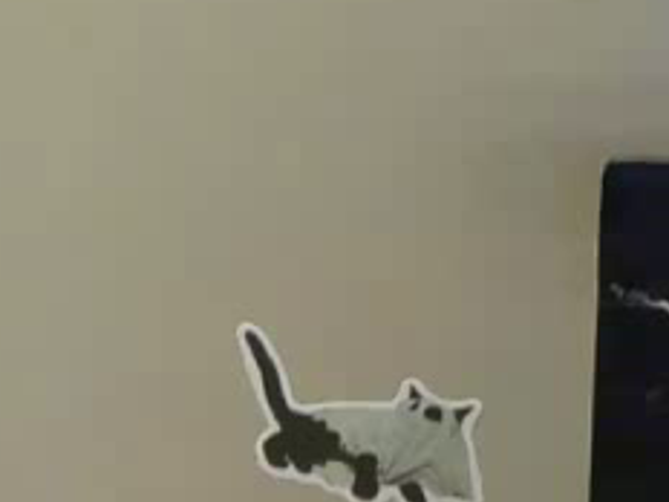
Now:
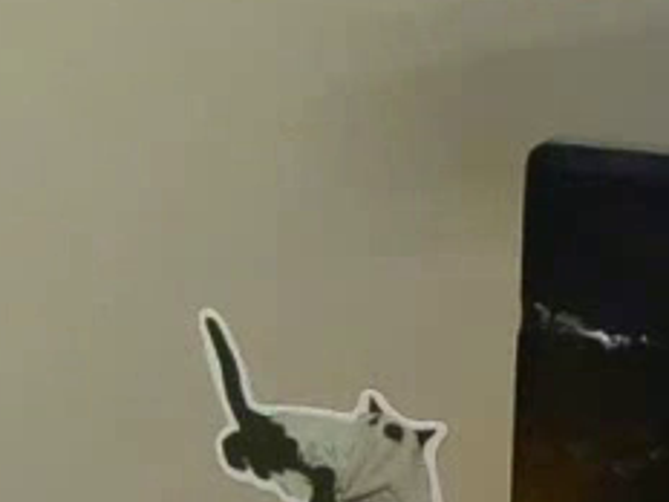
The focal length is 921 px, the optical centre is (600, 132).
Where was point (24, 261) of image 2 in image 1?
out of view
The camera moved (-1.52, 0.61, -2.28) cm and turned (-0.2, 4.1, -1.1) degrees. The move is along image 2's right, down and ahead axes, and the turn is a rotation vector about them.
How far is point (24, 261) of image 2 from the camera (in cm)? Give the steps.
Same point in image 1: out of view, so can't triangulate
Depth: about 19.1 cm
